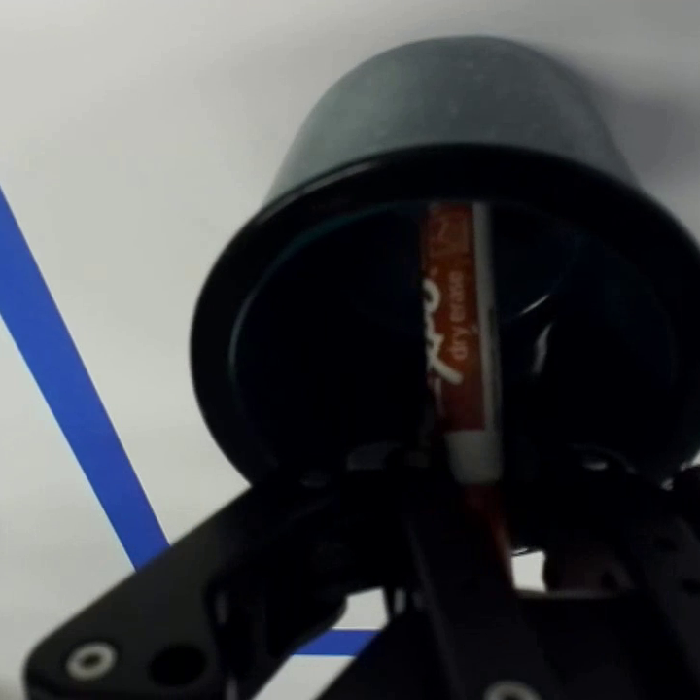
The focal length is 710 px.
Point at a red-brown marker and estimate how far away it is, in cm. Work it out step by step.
Pixel: (462, 327)
Edge pixels: (428, 379), (499, 374)
Size in pixels = sqrt((499 - 428)^2 + (379 - 374)^2) = 71 px
True size: about 1.5 cm
Depth = focal length * true size / size in pixels = 710 * 1.5 / 71 = 15.0 cm
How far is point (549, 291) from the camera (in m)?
0.205
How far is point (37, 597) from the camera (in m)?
0.373
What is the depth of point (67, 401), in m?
0.283
